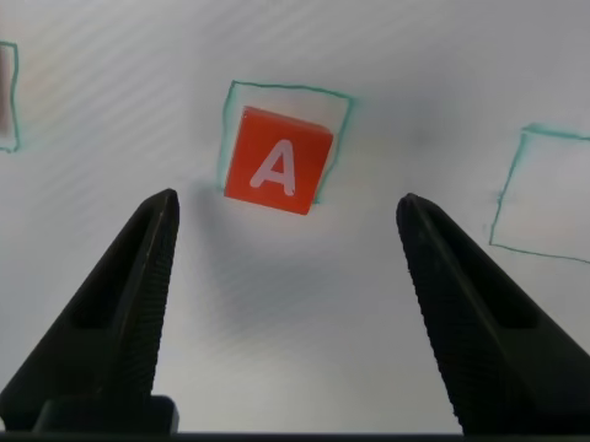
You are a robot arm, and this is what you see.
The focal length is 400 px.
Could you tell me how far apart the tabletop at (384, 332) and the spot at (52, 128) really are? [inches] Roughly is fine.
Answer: Just about 6 in.
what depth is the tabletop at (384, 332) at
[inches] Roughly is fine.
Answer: The tabletop at (384, 332) sits about 7 in away.
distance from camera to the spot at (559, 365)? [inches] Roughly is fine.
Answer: 3 in.
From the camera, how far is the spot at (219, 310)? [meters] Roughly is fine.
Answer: Maybe 0.17 m.
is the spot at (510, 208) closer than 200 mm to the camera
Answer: Yes.
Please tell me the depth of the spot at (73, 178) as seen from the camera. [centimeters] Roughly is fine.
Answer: I'd say 14 cm.
